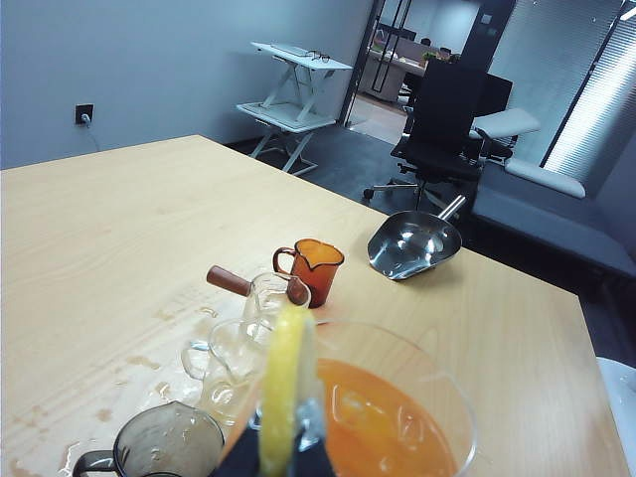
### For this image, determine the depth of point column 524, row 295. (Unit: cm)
71.1 cm.

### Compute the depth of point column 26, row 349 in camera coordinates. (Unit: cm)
35.7 cm.

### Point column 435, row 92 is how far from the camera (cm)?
291.8 cm.

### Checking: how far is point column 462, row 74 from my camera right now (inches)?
113.1 in.

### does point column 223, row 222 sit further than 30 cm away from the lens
Yes.

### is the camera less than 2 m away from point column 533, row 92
No.

